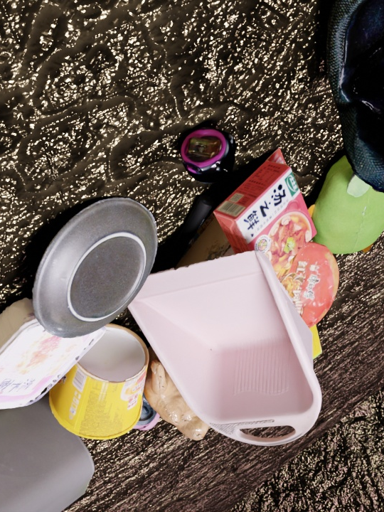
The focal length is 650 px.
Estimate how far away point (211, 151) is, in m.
0.67
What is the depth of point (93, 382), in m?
0.86
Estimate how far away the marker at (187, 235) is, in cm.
84.3
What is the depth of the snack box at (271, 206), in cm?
81.5
